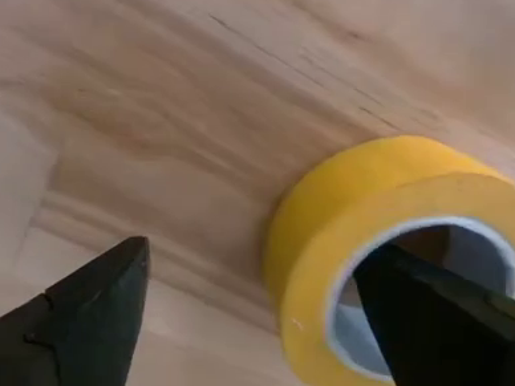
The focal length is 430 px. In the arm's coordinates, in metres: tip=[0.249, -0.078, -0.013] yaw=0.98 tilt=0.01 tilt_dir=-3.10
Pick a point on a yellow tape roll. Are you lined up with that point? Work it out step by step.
Yellow tape roll: at (328, 228)
Spot straight below the gripper: (260, 252)
Error right in the picture ≈ 0.011 m
Error up in the picture ≈ 0.018 m
Picture right, in the arm's axes = (cos(yaw), sin(yaw)) = (cos(0.98), sin(0.98)) = (0.557, 0.830)
Picture up, in the arm's axes = (-sin(yaw), cos(yaw)) = (-0.830, 0.557)
Move = error right × picture right + error up × picture up = 0.011 × (0.557, 0.830) + 0.018 × (-0.830, 0.557) = (-0.009, 0.019) m
New position = tip + move = (0.249, -0.078) + (-0.009, 0.019) = (0.240, -0.059) m
Length of the move = √((-0.009)² + 0.019²) = 0.021 m
Lined up (within 0.02 m)? 0.021 ≥ 0.02, so no
